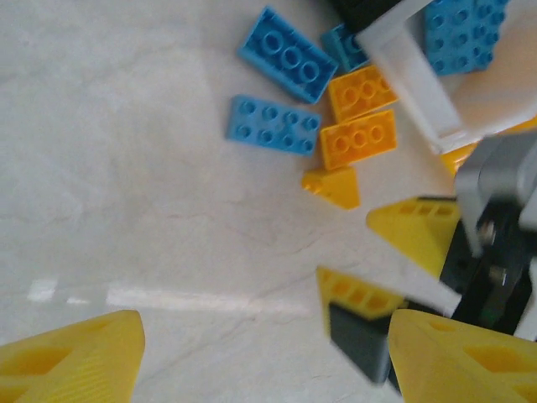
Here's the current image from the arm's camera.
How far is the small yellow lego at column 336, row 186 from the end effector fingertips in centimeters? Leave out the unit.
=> 16.7
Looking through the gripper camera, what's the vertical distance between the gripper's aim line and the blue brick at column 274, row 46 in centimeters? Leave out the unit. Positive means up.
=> 7.0
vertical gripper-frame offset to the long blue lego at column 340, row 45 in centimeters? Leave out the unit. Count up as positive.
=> 7.0
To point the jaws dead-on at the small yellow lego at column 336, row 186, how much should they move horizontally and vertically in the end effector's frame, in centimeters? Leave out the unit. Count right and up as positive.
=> 5.4, -2.4
